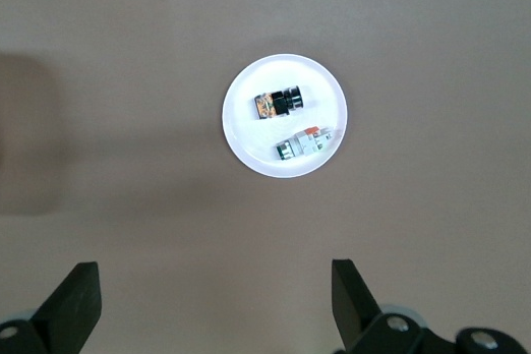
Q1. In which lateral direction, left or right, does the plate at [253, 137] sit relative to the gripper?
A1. I'd say right.

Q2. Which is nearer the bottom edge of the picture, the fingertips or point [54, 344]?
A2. Point [54, 344] is closer to the bottom edge than the fingertips.

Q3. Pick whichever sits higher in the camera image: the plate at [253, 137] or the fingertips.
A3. The plate at [253, 137] is higher in the camera image.

